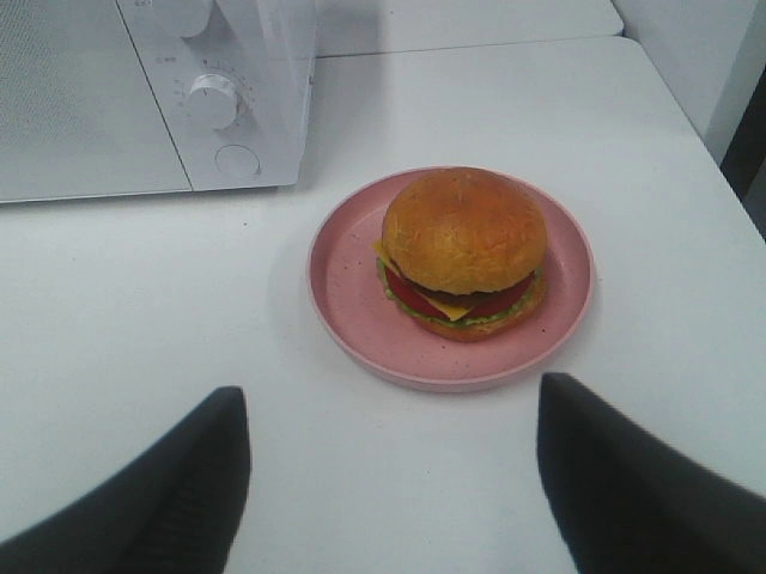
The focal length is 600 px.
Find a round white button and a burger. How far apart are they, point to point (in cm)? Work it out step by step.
Round white button: at (237, 162), depth ≈ 49.4 cm
Burger: at (461, 248), depth ≈ 34.7 cm
Offset in the image plane ≈ 18.2 cm
Depth offset = 49.4 − 34.7 = 14.7 cm
Distance = √(offset in the image plane² + depth offset²) = √(18.2² + 14.7²) = 23.4 cm
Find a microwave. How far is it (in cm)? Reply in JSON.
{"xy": [132, 96], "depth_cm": 44.6}
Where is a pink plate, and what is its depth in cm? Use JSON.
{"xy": [365, 323], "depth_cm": 42.6}
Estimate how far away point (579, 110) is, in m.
0.603
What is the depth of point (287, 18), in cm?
50.6
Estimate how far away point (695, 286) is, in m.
0.449
